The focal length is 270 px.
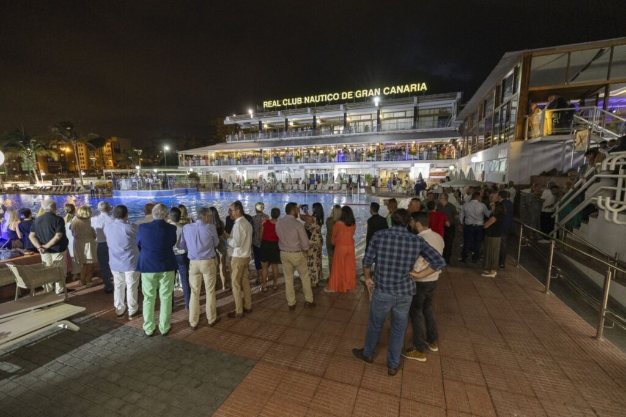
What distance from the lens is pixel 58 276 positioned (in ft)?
14.8

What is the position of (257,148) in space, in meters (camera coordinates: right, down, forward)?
(-7.00, -7.54, 33.97)

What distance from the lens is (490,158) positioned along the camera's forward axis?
14422 millimetres

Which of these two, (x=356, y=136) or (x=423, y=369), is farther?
(x=356, y=136)

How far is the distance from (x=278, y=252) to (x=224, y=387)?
2.62 meters

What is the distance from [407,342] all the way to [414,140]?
86.4 feet

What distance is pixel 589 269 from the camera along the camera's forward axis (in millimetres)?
5348

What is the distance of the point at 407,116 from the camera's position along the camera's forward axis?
103ft

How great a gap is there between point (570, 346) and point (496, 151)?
12452 millimetres

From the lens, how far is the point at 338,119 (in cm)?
3550

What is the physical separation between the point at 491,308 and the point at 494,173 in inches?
449

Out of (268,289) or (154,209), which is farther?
(268,289)

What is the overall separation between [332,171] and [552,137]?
73.6 feet

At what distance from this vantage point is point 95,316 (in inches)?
172

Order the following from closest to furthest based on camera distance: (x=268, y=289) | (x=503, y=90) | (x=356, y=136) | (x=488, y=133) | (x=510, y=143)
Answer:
1. (x=268, y=289)
2. (x=510, y=143)
3. (x=503, y=90)
4. (x=488, y=133)
5. (x=356, y=136)

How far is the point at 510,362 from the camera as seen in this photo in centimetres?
313

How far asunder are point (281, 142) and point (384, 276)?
33175 millimetres

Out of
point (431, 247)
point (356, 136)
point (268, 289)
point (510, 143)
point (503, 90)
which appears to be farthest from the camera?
point (356, 136)

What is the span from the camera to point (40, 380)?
2984mm

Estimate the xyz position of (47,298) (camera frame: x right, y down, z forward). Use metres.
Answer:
(-3.95, 1.33, 4.04)

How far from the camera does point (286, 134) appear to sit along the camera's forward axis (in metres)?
36.0

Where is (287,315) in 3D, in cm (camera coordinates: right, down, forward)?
(-41, 170, 433)
